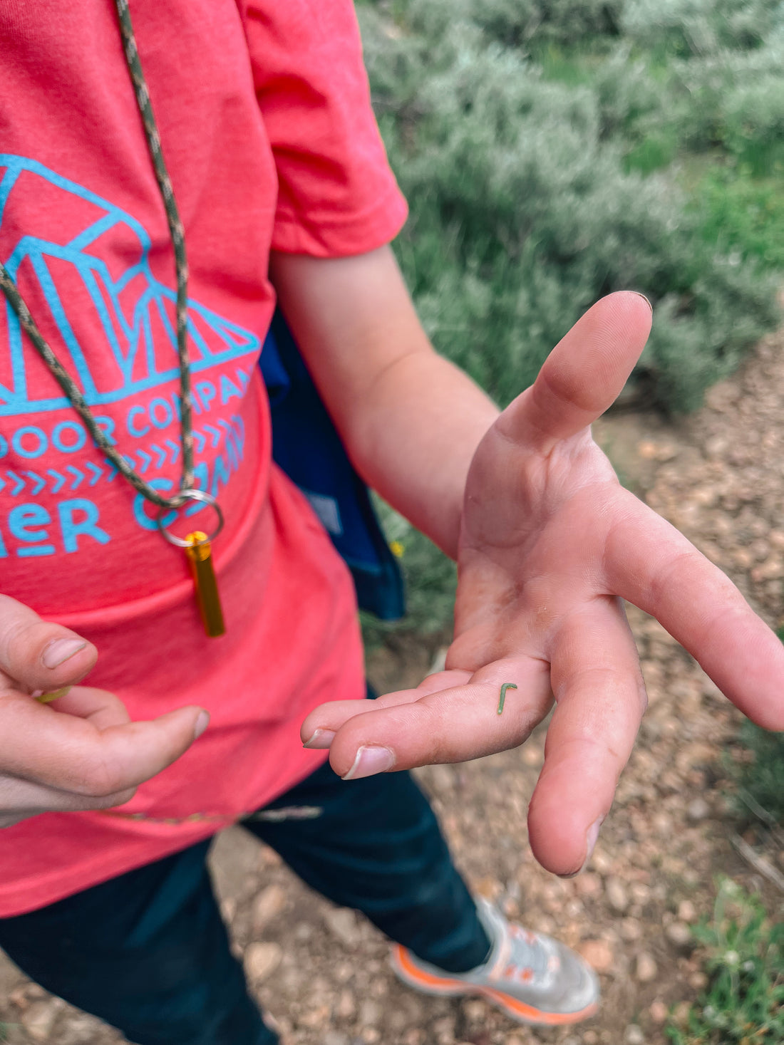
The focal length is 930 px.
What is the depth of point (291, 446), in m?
0.655
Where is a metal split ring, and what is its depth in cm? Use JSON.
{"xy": [190, 498], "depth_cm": 48.4}
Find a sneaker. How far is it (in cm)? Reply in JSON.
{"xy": [513, 975], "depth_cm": 80.4}
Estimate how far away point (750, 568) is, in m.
1.160
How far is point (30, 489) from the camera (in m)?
0.446
